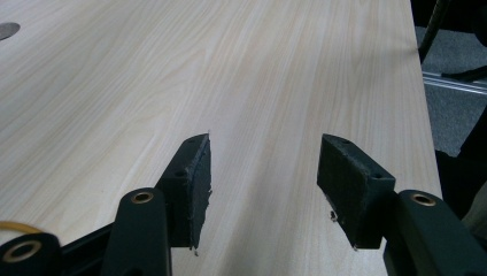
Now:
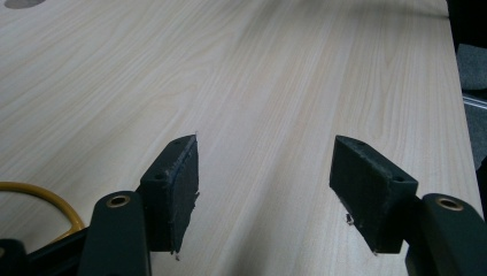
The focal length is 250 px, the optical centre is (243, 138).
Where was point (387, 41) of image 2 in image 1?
[354, 45]
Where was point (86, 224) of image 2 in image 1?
hidden
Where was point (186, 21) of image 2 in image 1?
[159, 41]
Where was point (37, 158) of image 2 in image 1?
[18, 194]
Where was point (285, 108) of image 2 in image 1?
[257, 122]
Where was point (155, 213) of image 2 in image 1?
on the gripper
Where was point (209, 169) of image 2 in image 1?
hidden
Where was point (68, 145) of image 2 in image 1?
[48, 178]
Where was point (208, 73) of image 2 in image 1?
[182, 92]
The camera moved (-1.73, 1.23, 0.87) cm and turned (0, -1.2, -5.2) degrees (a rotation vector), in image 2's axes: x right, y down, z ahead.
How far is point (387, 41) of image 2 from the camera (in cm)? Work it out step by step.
Same point in image 1: (354, 45)
Lens distortion: small
With the camera's turn undone = (354, 45) rotated by (0, 1.2, 5.2) degrees = (368, 55)
Shift in x = 368 − 387 = -19 px
Pixels from centre = 368 − 243 = 125 px
Depth = (focal length × move right − pixels from centre × move ahead) / shift = (250 × (-1.73) − 125 × 0.87) / (-19) = (-432.5 − 108.75) / (-19) = -541.25 / (-19) = 28.5 cm
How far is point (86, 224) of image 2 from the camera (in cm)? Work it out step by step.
Same point in image 1: hidden, so can't triangulate
Depth ≈ 15.4 cm
